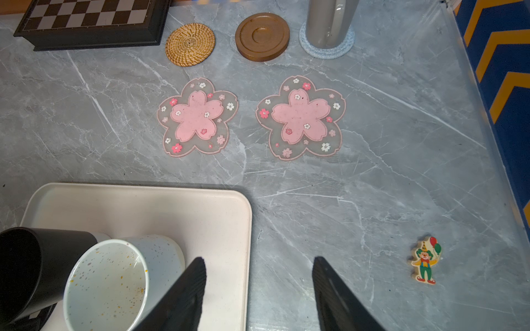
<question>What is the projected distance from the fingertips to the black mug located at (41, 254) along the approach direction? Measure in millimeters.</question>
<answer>72 mm</answer>
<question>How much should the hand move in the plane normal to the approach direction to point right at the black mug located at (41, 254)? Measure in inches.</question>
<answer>8.9 in to the left and 3.2 in down</answer>
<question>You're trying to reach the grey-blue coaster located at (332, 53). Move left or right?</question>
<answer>right</answer>
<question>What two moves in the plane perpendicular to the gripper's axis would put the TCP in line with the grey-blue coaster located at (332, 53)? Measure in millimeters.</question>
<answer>143 mm to the right and 98 mm up</answer>
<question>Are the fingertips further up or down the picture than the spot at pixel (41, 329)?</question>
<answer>up</answer>
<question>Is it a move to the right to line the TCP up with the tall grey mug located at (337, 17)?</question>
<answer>yes</answer>
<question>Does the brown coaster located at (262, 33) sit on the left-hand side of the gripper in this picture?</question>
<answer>no</answer>
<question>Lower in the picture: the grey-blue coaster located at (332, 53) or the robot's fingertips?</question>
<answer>the robot's fingertips</answer>
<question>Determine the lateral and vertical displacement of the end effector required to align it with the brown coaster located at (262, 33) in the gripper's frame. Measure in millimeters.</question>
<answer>13 mm to the right and 132 mm up</answer>
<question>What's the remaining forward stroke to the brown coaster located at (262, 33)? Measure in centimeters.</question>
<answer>38.5 cm</answer>
